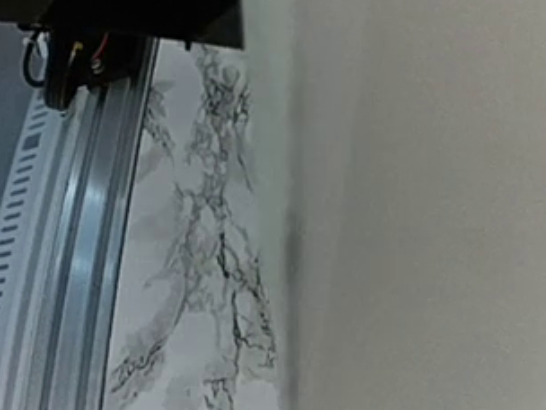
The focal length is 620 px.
### What is the distance between the camera and pixel (261, 270)?
34.5 cm

### Estimate the camera's range to pixel (63, 250).
41.2 cm

### Ranking pixel (176, 144) and pixel (266, 382) by distance from the camera, which comes out farther?
pixel (176, 144)

### how far away is pixel (250, 202) from the camera in this shot
37.3 cm

### How far is pixel (17, 9) located from pixel (63, 250)?
32.5 cm

